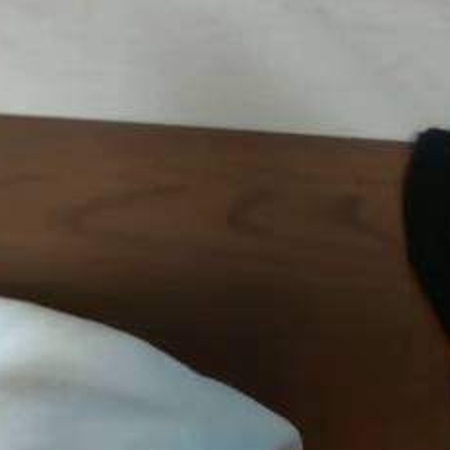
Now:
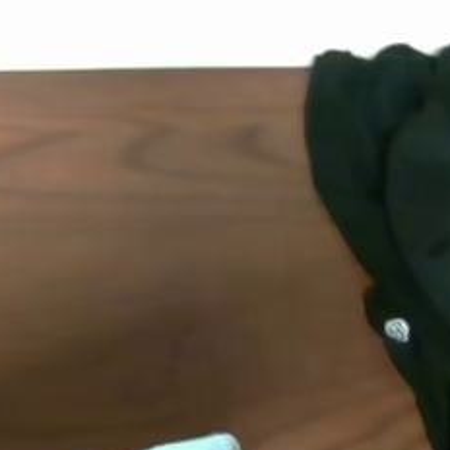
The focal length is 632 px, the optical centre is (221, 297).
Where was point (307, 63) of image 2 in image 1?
[408, 138]
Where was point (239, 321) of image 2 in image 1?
[327, 385]
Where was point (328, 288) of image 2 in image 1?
[417, 362]
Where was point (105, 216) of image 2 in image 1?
[206, 269]
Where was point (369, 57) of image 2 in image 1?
out of view
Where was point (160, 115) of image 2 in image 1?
[264, 177]
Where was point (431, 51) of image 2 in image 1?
out of view
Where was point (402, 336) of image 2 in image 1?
out of view
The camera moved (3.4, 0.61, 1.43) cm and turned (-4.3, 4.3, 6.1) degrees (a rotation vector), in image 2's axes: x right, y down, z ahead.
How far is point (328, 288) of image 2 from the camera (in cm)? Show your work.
Same point in image 1: (417, 362)
Lens distortion: small
Corrected for the turn = (417, 362) rotated by (4.3, -4.3, -6.1) degrees = (369, 295)
Shift in x = 369 - 328 = 41 px
Pixels from centre = 369 - 221 = 148 px
Depth = (focal length · move right - pixels from centre · move ahead) / shift = (632 · 3.4 - 148 · 1.43) / 41 = (2148.8 - 211.64) / 41 = 1937.16 / 41 = 47.2 cm
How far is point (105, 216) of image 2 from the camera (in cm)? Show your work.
Same point in image 1: (206, 269)
Lens distortion: small
Corrected for the turn = (206, 269) rotated by (4.3, -4.3, -6.1) degrees = (153, 225)
Shift in x = 153 - 105 = 48 px
Pixels from centre = 153 - 221 = -68 px
Depth = (focal length · move right - pixels from centre · move ahead) / shift = (632 · 3.4 - (-68) · 1.43) / 48 = (2148.8 - (-97.24)) / 48 = 2246.04 / 48 = 46.8 cm
